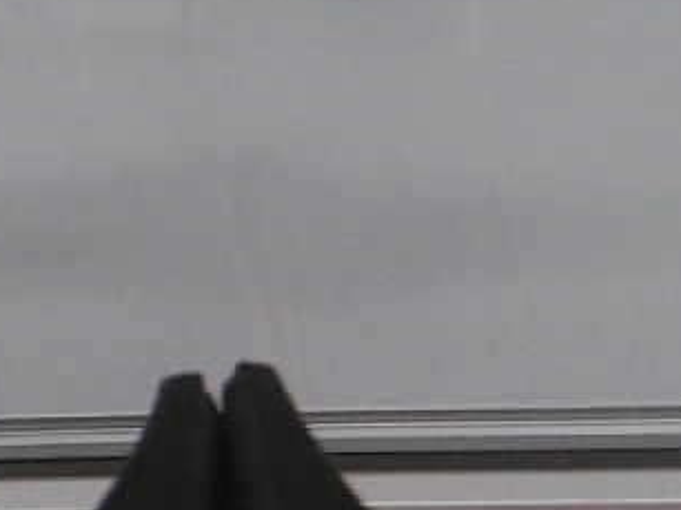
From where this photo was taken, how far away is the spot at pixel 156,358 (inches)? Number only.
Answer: 13.1
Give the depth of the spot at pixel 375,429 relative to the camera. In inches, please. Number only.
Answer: 14.0
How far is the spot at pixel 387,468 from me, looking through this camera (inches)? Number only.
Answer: 15.2
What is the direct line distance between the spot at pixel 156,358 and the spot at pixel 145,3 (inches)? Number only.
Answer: 5.1
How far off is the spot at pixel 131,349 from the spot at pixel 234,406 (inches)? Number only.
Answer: 9.1
